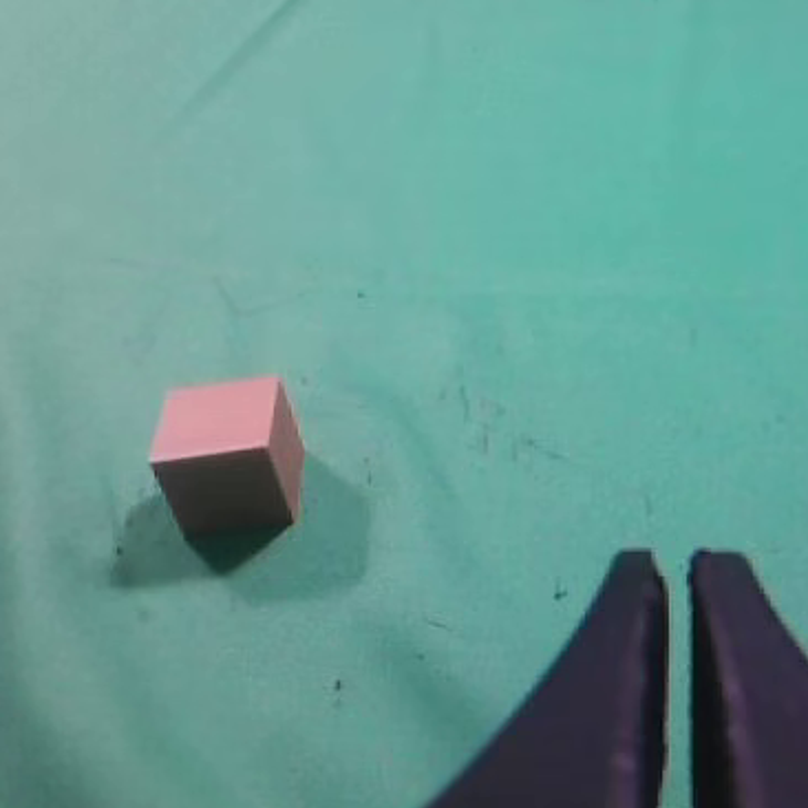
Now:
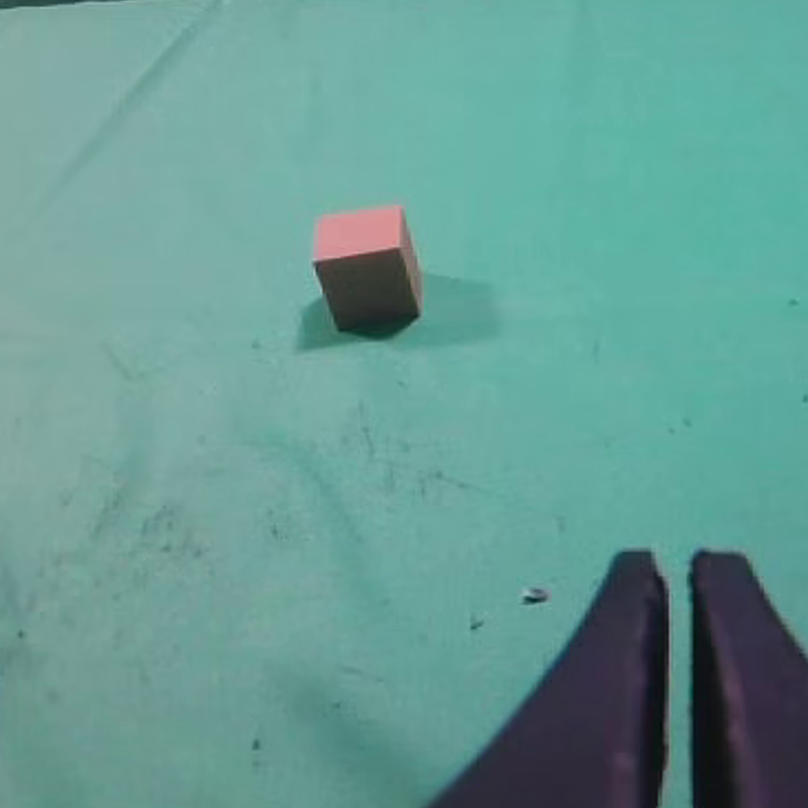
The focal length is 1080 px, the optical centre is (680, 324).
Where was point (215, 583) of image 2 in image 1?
[308, 523]
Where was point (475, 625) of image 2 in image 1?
[559, 595]
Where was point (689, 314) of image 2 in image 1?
[790, 311]
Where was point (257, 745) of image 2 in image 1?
[339, 687]
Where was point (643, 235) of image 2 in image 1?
[748, 226]
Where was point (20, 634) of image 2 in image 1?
[119, 550]
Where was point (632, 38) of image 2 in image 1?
[748, 29]
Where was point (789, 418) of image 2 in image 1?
out of view
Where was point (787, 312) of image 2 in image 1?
out of view
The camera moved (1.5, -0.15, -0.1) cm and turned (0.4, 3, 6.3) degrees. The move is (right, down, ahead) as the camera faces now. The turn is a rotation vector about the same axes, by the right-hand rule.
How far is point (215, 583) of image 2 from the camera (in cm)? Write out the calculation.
In image 1: (308, 523)
Lens distortion: small
Without the rotation = (308, 523) rotated by (-0.4, -3, -6.3) degrees = (268, 578)
Shift in x = 268 − 215 = 53 px
Pixels from centre = 268 − 680 = -412 px
Depth = (focal length × move right − pixels from centre × move ahead) ÷ shift = (1080 × 1.5 − (-412) × (-0.1)) ÷ 53 = (1620 − 41.2) ÷ 53 = 1578.8 ÷ 53 = 29.8 cm
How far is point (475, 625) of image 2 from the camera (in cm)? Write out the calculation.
In image 1: (559, 595)
Lens distortion: small
Without the rotation = (559, 595) rotated by (-0.4, -3, -6.3) degrees = (532, 620)
Shift in x = 532 − 475 = 57 px
Pixels from centre = 532 − 680 = -148 px
Depth = (focal length × move right − pixels from centre × move ahead) ÷ shift = (1080 × 1.5 − (-148) × (-0.1)) ÷ 57 = (1620 − 14.8) ÷ 57 = 1605.2 ÷ 57 = 28.2 cm
